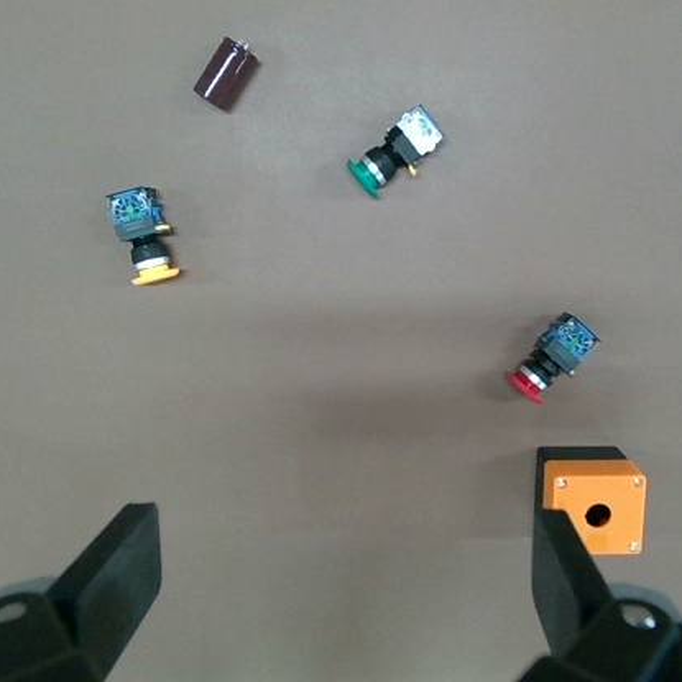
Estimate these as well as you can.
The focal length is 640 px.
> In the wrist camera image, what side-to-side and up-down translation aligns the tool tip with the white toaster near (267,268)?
White toaster not visible
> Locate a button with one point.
(143,232)
